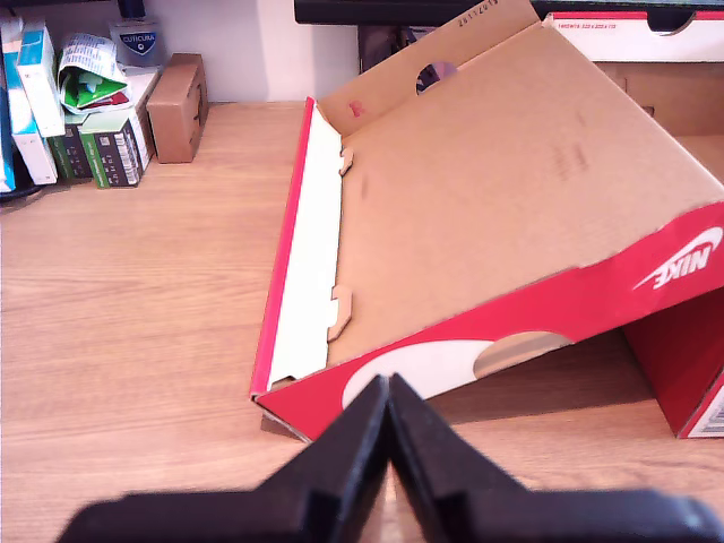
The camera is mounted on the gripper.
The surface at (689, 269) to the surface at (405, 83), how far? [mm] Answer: 348
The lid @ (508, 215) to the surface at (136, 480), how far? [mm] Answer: 221
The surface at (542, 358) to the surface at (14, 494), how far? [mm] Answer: 266
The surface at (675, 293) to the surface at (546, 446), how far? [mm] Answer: 100
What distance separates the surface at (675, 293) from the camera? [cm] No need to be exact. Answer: 19
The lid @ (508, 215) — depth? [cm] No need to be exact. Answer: 27
